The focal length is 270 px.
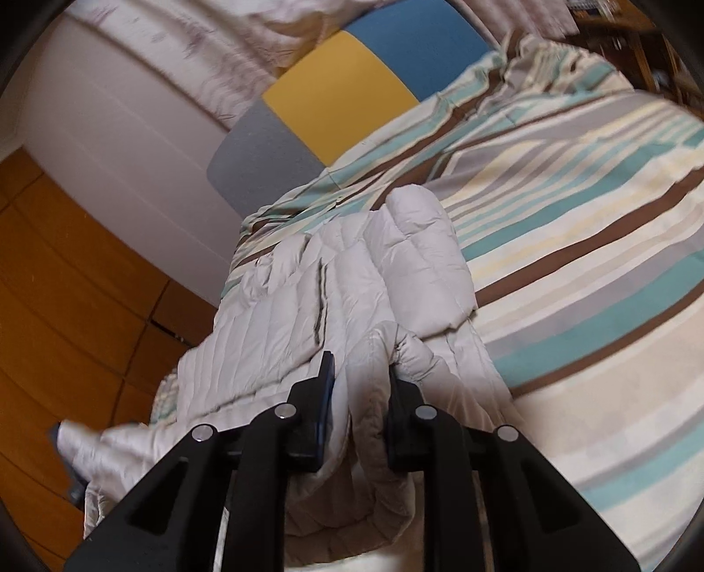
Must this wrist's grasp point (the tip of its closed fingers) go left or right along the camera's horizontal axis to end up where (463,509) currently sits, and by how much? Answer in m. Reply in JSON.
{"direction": "right", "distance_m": 0.023}

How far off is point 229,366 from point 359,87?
2.753 ft

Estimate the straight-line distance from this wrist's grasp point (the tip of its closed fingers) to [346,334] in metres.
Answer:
0.104

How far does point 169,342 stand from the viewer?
4.381ft

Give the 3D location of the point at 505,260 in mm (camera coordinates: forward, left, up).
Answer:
(203, -129, 29)

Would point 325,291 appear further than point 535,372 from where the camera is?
Yes

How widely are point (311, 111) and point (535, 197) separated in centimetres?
77.9

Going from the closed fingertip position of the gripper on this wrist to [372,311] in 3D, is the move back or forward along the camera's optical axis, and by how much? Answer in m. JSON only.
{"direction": "forward", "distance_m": 0.105}

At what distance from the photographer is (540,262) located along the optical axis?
0.178m

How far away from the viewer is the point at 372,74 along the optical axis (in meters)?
0.645

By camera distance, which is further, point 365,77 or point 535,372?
point 365,77

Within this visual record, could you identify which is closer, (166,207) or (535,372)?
(535,372)

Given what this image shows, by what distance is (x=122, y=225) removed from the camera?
1230 millimetres

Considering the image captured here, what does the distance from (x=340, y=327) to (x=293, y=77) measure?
892 millimetres

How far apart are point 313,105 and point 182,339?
1452 mm

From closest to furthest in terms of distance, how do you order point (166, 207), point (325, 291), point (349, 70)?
point (325, 291) → point (349, 70) → point (166, 207)

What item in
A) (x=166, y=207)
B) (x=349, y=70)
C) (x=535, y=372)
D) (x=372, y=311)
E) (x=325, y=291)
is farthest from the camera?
(x=166, y=207)

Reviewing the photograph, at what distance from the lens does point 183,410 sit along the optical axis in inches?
14.31

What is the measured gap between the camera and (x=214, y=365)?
0.352 metres

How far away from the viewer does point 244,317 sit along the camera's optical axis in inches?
14.26

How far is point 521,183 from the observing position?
0.737 ft

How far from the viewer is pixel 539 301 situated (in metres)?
0.164

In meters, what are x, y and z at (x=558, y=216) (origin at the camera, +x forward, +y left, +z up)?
(0.181, -0.181, 0.068)

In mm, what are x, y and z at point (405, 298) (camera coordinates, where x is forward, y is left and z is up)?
(212, -42, -3)

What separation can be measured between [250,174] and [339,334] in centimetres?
84.8

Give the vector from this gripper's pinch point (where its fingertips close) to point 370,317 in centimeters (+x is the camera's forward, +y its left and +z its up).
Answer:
(10.1, -1.4, 1.7)

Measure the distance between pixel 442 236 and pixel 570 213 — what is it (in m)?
0.124
